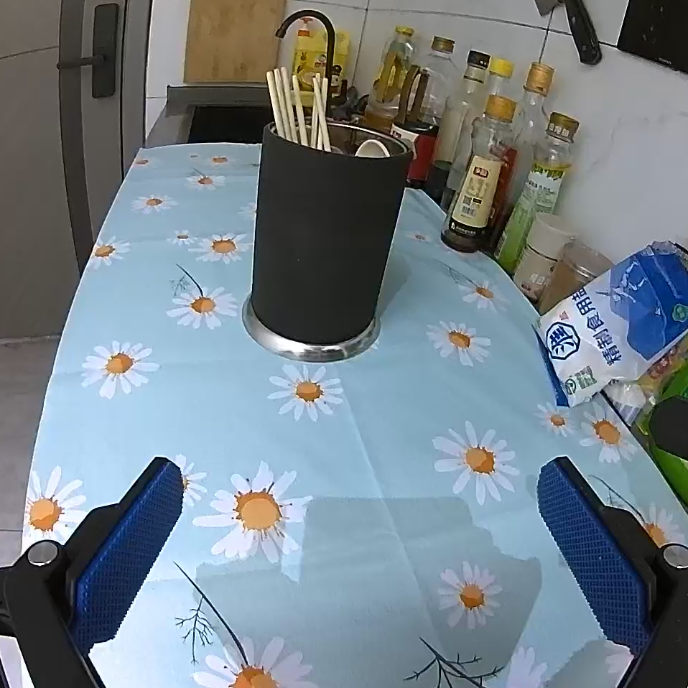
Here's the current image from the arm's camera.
Q1. I'd like to know the width of the dark cylindrical utensil holder. Reply in plain English.
A1. 0.099 m or so.

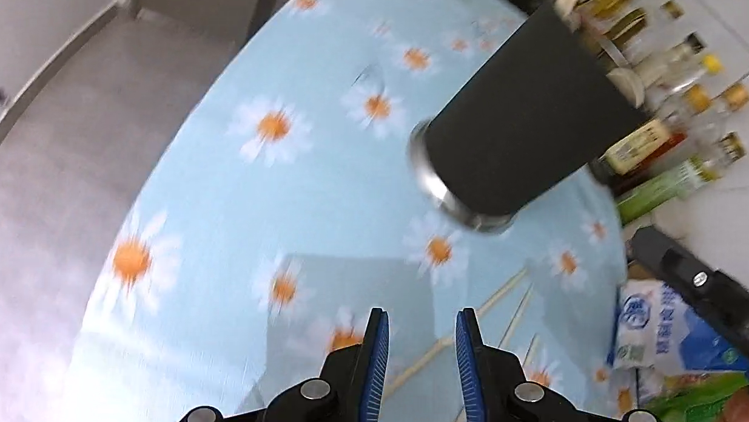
Q2. I'd like to know the width of the matte black cylindrical utensil holder. Reply in plain English.
A2. 0.098 m or so.

